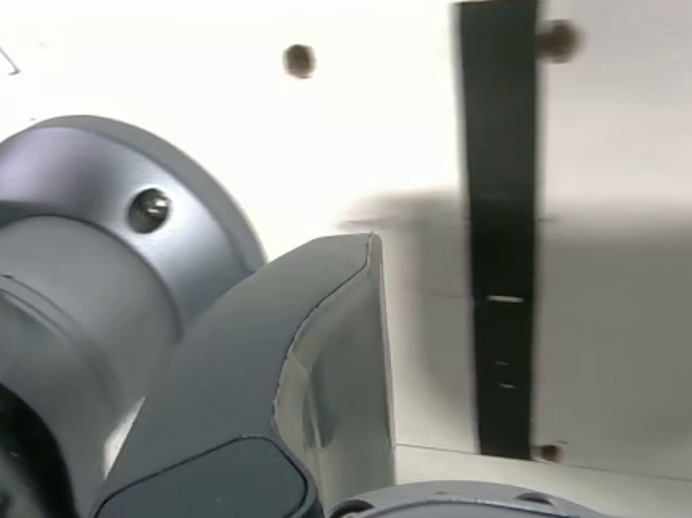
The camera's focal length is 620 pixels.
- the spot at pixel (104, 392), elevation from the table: 2.4 inches.
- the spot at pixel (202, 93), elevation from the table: 0.0 inches.
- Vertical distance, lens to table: 6.0 inches.
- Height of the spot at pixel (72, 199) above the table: 0.9 inches.
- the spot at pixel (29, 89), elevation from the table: 0.0 inches.
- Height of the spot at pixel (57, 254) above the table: 1.6 inches.
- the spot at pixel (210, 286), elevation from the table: 0.6 inches.
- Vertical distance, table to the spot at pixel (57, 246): 1.5 inches.
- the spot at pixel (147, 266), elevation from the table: 1.0 inches.
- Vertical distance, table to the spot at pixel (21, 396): 3.1 inches.
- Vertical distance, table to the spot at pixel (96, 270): 1.5 inches.
